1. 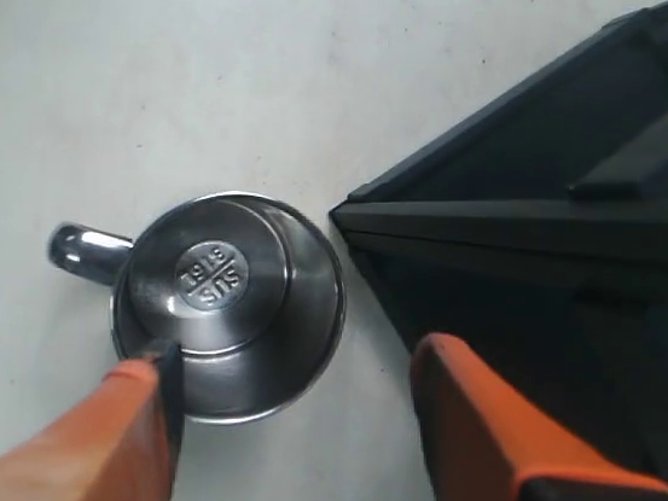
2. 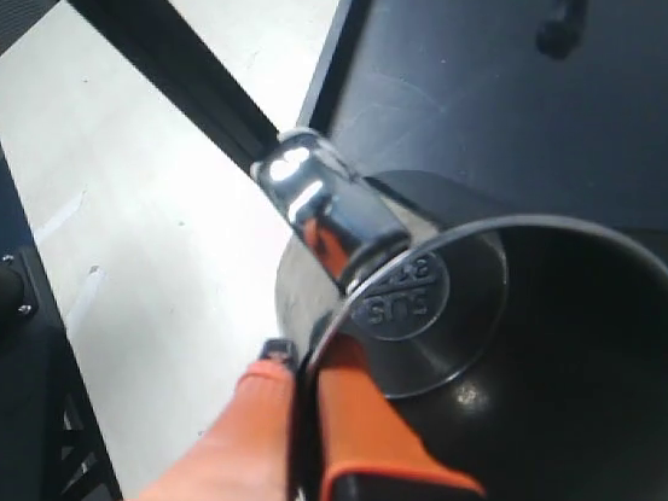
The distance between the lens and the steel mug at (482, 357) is 0.17 m.
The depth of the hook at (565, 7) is 0.26 m.
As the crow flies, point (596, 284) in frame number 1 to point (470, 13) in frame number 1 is 0.22 m.
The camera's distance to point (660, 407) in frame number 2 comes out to 0.13 m.
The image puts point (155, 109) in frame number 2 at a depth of 0.62 m.
